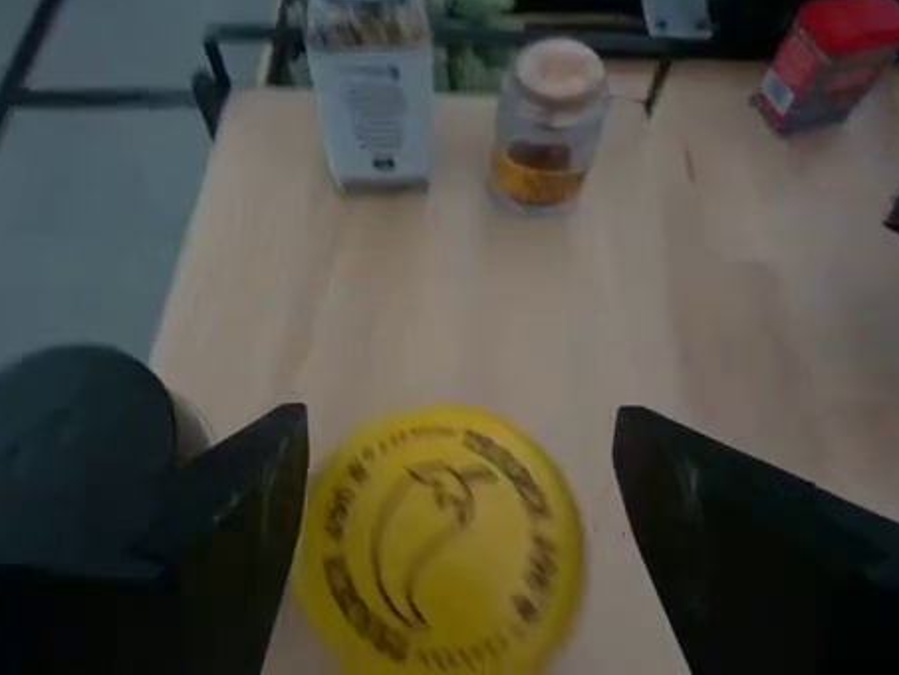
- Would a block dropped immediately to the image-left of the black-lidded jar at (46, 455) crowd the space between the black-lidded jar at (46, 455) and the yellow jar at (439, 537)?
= no
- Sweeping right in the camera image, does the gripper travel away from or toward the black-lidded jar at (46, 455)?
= away from
